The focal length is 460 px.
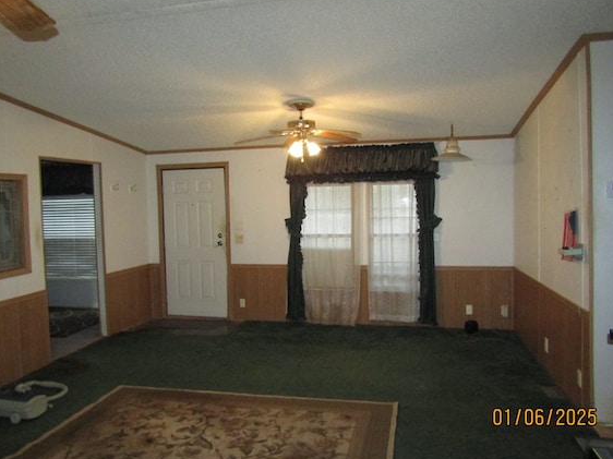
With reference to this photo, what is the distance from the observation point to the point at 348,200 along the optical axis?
18.3ft

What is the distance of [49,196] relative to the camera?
657 cm

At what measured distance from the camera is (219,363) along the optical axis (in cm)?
439

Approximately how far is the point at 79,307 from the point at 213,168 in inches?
116

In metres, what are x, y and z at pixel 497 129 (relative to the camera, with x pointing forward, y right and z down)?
(5.07, 2.06, -1.08)

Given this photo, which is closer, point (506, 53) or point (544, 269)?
point (506, 53)

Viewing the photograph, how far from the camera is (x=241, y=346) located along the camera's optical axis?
493 centimetres

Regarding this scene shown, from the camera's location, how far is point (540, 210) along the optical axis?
13.6ft

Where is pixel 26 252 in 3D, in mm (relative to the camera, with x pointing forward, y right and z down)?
(4202, -2575, 211)

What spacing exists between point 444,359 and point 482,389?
2.43ft

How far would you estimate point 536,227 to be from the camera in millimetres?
4312

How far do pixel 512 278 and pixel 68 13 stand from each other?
4.92m

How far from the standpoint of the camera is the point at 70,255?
664 cm

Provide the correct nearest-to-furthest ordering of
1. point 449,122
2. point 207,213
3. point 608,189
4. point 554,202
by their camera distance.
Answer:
point 608,189 < point 554,202 < point 449,122 < point 207,213

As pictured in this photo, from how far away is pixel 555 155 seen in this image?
12.0 ft

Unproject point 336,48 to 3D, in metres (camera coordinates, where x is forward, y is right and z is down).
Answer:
(3.01, 0.19, -1.17)

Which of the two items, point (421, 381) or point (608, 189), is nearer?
point (608, 189)

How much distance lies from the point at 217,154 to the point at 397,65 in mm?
3232

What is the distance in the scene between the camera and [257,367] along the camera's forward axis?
4.27 m

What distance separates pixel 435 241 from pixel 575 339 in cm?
237

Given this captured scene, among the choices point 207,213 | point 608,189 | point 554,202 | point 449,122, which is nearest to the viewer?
point 608,189

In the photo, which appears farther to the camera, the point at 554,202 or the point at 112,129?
the point at 112,129

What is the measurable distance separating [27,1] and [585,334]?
3484mm
